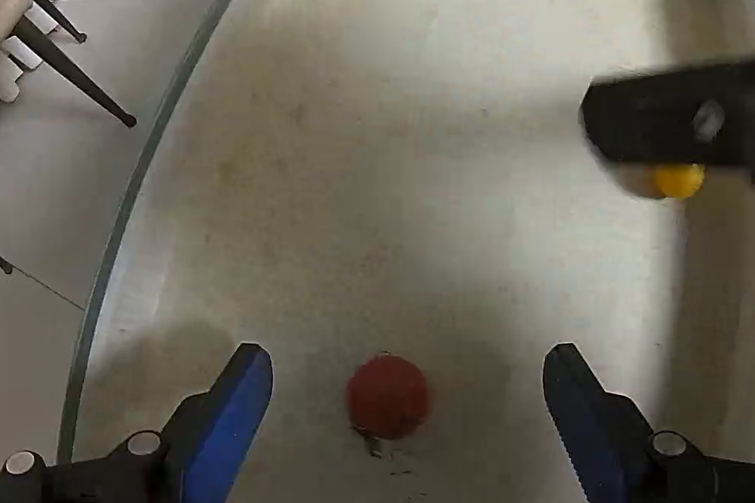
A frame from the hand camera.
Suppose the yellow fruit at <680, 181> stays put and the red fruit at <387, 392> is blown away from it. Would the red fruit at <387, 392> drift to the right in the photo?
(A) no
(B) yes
A
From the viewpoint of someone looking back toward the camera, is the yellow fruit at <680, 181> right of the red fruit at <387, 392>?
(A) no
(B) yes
A
